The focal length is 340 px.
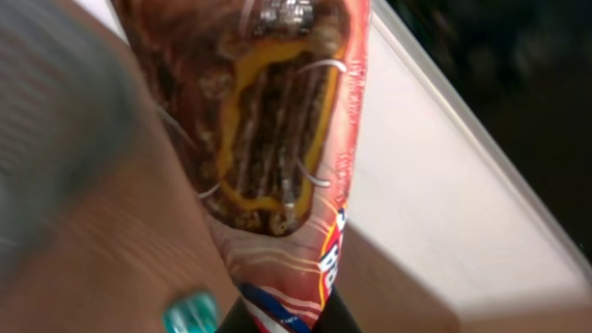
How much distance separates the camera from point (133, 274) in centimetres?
46.4

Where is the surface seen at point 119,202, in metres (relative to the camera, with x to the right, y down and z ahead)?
(-0.262, 0.054, 0.490)

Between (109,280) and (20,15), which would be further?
(20,15)

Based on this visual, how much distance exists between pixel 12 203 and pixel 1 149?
73 mm

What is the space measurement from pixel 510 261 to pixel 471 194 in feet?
0.894

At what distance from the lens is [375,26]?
51.6 cm

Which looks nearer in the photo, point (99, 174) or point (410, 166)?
point (99, 174)

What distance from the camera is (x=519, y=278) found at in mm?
883

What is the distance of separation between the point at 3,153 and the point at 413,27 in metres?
0.604

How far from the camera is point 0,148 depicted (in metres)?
0.411

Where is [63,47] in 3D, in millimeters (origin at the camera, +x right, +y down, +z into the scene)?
(-373, -191, 521)

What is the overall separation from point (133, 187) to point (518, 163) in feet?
2.339

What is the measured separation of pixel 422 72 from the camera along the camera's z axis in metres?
0.555

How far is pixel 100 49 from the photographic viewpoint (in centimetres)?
56.6

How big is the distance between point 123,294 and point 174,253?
9.2cm

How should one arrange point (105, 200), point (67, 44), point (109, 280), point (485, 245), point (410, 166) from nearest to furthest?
point (109, 280)
point (105, 200)
point (67, 44)
point (410, 166)
point (485, 245)

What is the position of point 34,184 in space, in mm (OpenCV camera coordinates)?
(-340, 23, 422)

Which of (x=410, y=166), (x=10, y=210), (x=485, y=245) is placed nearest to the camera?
(x=10, y=210)

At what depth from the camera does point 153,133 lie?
577mm

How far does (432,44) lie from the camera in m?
0.547

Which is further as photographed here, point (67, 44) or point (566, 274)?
point (566, 274)

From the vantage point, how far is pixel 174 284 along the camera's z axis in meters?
0.499

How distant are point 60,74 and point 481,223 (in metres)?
0.870
